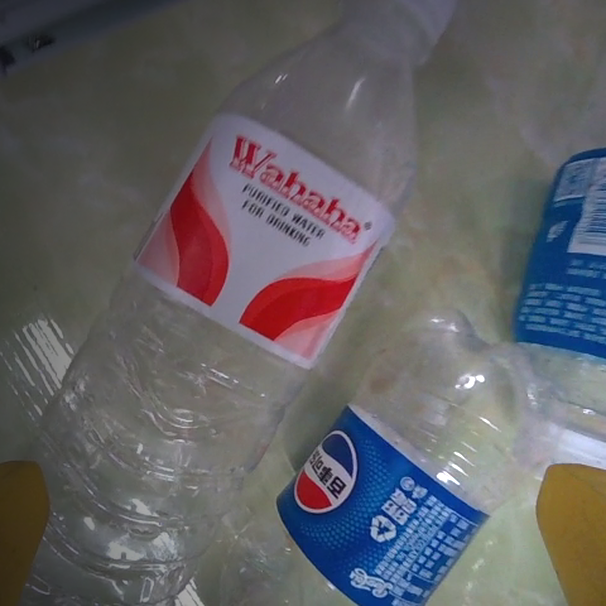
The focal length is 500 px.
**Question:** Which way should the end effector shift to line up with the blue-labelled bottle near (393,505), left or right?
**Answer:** right

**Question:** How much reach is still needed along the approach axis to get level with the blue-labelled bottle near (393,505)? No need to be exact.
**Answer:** 3 cm

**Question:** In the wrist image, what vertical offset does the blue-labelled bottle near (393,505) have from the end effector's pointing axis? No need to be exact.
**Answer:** down: 5 cm

